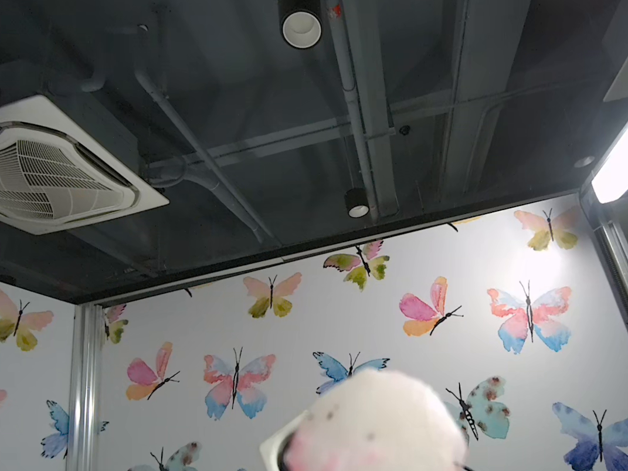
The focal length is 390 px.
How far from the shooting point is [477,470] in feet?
1.968

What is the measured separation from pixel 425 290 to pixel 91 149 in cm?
193.0

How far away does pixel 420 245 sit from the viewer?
76.0 cm

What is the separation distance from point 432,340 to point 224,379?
0.398m

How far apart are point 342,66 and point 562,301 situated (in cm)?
171.8

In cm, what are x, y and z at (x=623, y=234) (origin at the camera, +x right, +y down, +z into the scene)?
(56.5, -0.2, 65.6)

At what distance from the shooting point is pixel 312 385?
0.716 metres

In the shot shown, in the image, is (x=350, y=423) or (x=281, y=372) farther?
(x=281, y=372)

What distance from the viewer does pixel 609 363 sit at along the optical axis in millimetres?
606

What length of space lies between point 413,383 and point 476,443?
0.675m

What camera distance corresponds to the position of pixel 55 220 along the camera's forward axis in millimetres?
2473

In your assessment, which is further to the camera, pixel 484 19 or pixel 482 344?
pixel 484 19

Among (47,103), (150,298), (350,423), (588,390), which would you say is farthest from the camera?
(47,103)

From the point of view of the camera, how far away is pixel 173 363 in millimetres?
796

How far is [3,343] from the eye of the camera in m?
0.707

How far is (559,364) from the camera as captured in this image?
2.050ft

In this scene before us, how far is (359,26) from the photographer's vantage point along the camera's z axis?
192.2cm

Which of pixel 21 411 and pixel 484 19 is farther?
pixel 484 19

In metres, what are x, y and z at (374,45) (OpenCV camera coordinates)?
(0.319, -0.888, 2.020)

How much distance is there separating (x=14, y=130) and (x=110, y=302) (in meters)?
1.434

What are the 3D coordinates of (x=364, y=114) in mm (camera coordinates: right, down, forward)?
(324, -678, 2423)

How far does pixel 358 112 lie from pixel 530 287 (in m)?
1.875

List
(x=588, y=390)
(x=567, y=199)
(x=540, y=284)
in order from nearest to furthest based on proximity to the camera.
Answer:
1. (x=588, y=390)
2. (x=540, y=284)
3. (x=567, y=199)
